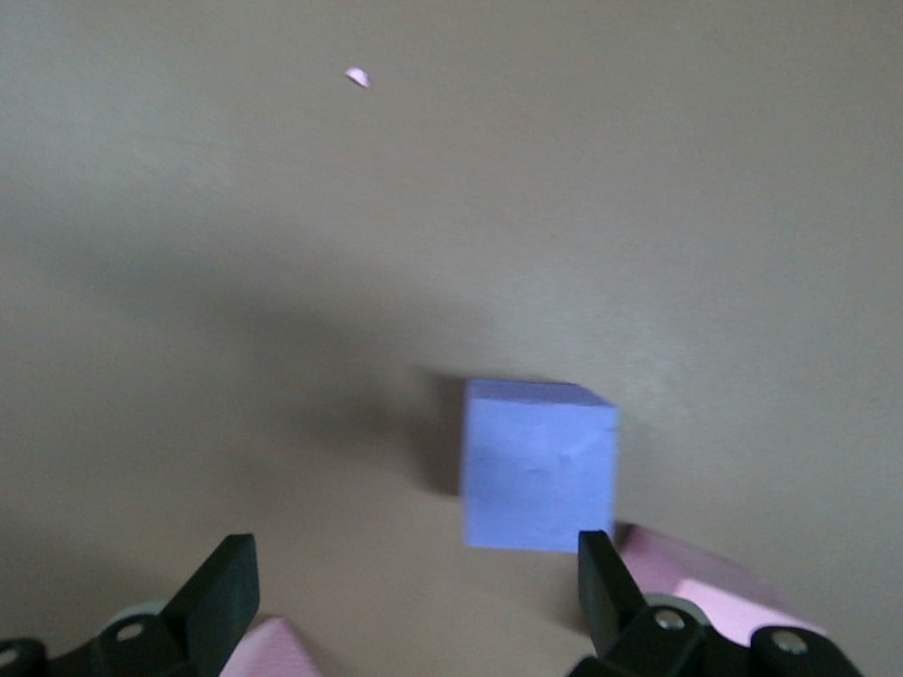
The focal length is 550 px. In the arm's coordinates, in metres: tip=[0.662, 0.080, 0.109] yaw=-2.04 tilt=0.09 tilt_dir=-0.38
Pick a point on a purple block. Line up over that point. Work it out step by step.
Purple block: at (541, 440)
Where the gripper would land: (433, 454)
Offset right in the image ≈ 0.045 m
Offset up in the image ≈ 0.019 m
Image right, in the arm's axes = (cos(yaw), sin(yaw)) = (cos(-2.04), sin(-2.04)) = (-0.452, -0.892)
Image up, in the arm's axes = (-sin(yaw), cos(yaw)) = (0.892, -0.452)
Move = offset right · image right + offset up · image up = 0.045 · (-0.452, -0.892) + 0.019 · (0.892, -0.452) = (-0.003, -0.049) m
New position = tip + move = (0.662, 0.080) + (-0.003, -0.049) = (0.659, 0.031) m
Distance to move = √((-0.003)² + (-0.049)²) = 0.049 m
Already lined up (within 0.02 m)? 0.049 ≥ 0.02, so no
